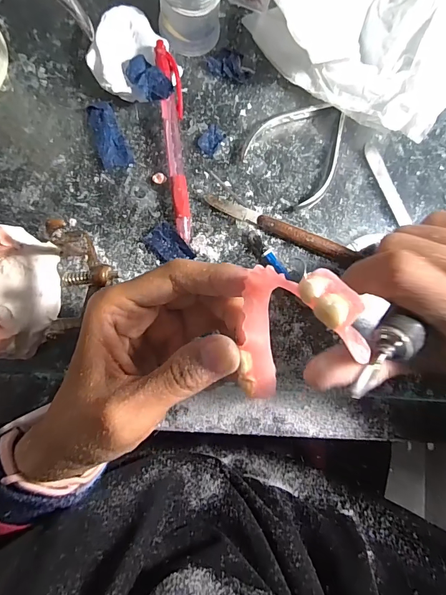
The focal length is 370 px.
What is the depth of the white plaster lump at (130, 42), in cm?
25.6
